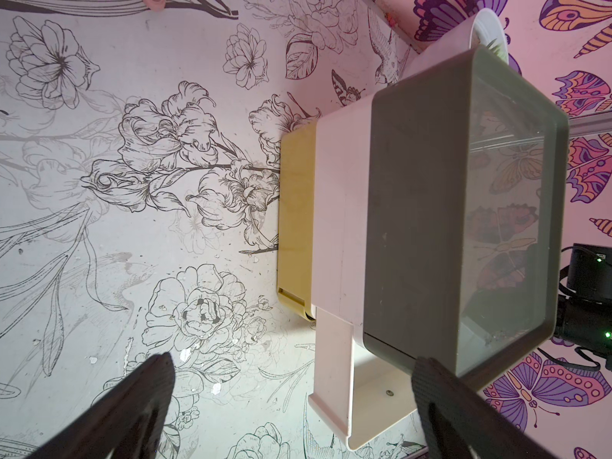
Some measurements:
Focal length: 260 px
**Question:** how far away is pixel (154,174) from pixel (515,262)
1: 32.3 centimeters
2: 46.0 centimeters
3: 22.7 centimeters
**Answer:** 1: 32.3 centimeters

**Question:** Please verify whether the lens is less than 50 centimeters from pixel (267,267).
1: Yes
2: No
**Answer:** 1: Yes

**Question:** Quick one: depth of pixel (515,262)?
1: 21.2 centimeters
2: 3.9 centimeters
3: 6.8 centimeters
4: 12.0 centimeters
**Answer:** 1: 21.2 centimeters

